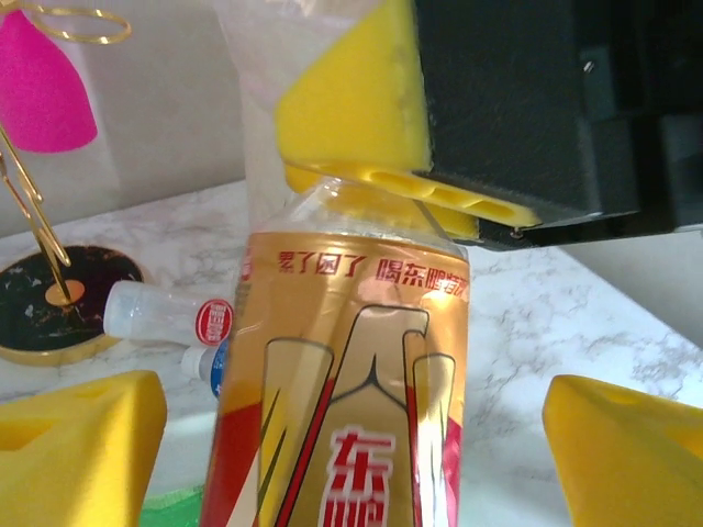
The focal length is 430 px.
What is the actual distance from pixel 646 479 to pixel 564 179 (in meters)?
0.050

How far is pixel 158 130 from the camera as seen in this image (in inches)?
22.84

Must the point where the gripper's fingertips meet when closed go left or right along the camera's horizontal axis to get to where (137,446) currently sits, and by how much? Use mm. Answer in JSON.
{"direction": "left", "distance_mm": 43}

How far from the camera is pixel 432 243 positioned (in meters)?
0.096

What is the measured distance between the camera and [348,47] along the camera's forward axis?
81 millimetres

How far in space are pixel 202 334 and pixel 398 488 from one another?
1.198 feet

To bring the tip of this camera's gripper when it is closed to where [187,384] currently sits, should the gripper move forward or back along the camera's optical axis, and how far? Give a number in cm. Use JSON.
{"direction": "forward", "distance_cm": 32.5}

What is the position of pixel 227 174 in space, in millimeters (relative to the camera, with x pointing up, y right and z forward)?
(139, -194, 683)

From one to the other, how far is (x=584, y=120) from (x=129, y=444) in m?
0.104

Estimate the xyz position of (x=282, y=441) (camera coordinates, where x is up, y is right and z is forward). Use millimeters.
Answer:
(-35, -13, 82)

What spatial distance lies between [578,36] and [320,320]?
0.071 m

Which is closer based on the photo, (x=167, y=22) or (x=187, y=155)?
(x=167, y=22)

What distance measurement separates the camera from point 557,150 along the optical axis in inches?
3.00

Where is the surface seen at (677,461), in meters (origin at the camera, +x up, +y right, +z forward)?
(-0.029, 0.047, 0.061)

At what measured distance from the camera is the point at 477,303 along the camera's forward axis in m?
0.573

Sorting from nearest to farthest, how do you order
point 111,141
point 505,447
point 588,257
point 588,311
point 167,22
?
point 505,447 < point 167,22 < point 111,141 < point 588,311 < point 588,257

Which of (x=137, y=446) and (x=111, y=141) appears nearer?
(x=137, y=446)

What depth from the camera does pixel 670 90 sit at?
0.082 meters

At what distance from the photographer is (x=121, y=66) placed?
0.503 meters

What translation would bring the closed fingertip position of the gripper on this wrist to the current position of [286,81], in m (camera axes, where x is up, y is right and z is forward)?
(0.181, -0.055, 0.265)

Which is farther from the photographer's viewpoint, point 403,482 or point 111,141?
point 111,141

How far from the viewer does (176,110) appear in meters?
0.579

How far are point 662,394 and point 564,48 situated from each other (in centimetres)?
58.5

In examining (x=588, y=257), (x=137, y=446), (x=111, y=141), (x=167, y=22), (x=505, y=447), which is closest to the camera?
(x=137, y=446)

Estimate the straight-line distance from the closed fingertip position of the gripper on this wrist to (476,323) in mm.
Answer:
481

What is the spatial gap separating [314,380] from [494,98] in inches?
2.44

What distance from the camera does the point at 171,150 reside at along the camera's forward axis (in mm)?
612
